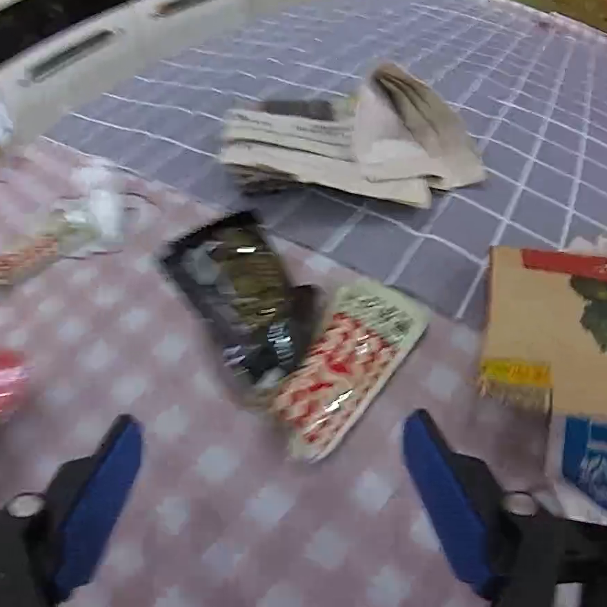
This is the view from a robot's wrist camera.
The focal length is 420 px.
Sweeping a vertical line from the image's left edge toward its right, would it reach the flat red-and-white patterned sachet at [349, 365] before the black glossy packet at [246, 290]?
no
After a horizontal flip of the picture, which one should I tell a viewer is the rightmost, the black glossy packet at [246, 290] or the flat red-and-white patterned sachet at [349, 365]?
the black glossy packet
